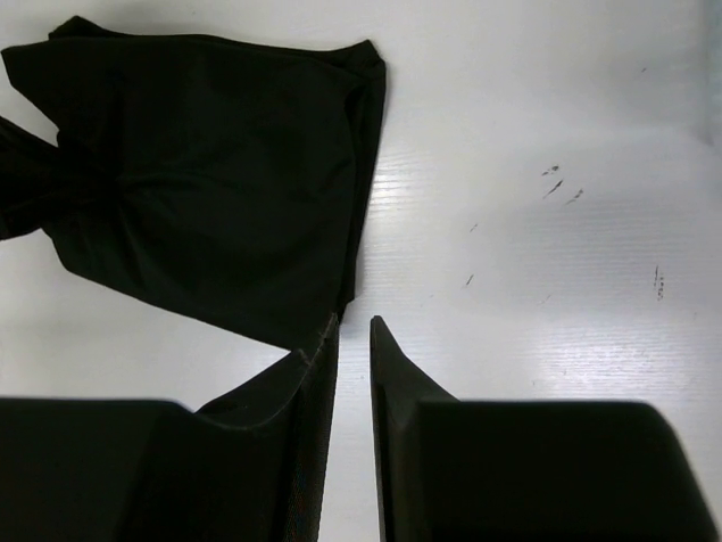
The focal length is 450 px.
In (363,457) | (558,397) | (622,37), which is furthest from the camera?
(363,457)

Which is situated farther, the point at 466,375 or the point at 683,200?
the point at 466,375

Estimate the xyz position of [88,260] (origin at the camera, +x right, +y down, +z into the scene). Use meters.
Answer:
(-0.219, -0.009, 0.360)

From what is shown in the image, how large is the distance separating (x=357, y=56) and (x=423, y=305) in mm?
171

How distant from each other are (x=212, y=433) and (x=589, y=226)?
0.290 metres

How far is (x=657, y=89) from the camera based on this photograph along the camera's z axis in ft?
0.832

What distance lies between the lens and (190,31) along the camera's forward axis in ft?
1.000

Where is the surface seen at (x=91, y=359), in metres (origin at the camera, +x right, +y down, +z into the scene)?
(-0.237, 0.078, 0.395)

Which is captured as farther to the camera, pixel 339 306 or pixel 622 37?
pixel 339 306

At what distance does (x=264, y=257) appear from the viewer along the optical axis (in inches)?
12.90

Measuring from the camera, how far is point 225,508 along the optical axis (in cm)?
4.9

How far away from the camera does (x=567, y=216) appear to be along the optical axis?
28.2 centimetres

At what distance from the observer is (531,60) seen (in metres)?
0.264

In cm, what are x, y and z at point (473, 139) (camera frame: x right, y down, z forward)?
(7.2, -8.4, 28.3)

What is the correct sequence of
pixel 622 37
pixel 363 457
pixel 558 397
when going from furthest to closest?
pixel 363 457, pixel 558 397, pixel 622 37

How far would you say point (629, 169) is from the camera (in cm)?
26.7

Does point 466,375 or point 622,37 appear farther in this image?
point 466,375

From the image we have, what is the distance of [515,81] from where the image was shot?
0.883 ft

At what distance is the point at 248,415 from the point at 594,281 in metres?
0.276

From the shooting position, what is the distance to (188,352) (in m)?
0.370

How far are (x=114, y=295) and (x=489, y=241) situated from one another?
0.303 m

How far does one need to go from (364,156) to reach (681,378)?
10.16 inches

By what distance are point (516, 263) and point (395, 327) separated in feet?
0.316
